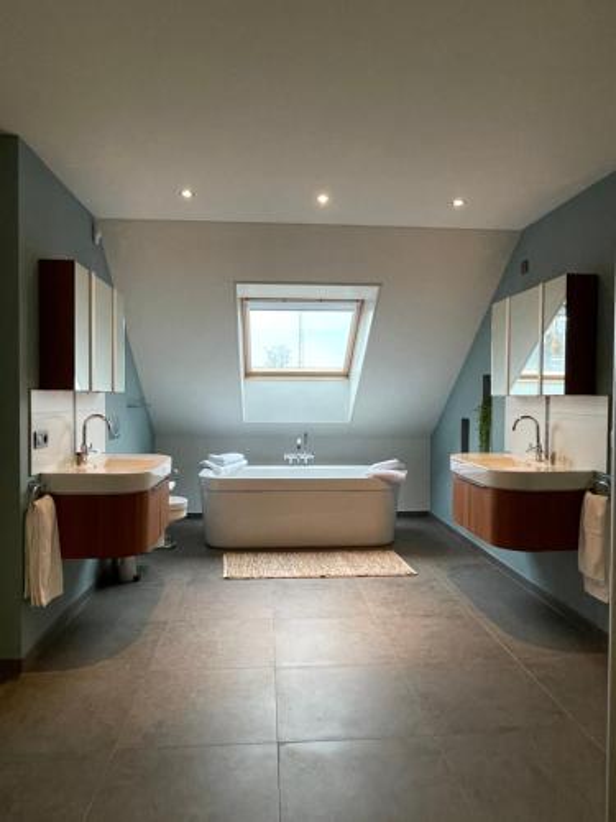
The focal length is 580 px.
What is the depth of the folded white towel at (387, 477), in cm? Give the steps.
Endpoints: (368, 476), (406, 477)
Real span ≈ 34.7 cm
Span in the image = √((406 - 368)² + (477 - 476)²) = 38 px
Distance from the camera = focal length · real span / span in the image = 580 · 34.7 / 38 = 529.6 cm
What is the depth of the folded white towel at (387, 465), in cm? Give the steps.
Endpoints: (370, 466), (405, 466)
Real span ≈ 33.3 cm
Span in the image = 405 - 370 = 35 px
Distance from the camera = focal length · real span / span in the image = 580 · 33.3 / 35 = 551.8 cm
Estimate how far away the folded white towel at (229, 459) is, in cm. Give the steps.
Endpoints: (208, 460), (245, 458)
Real span ≈ 36.1 cm
Span in the image = √((245 - 208)² + (460 - 458)²) = 37 px
Distance from the camera = focal length · real span / span in the image = 580 · 36.1 / 37 = 565.9 cm
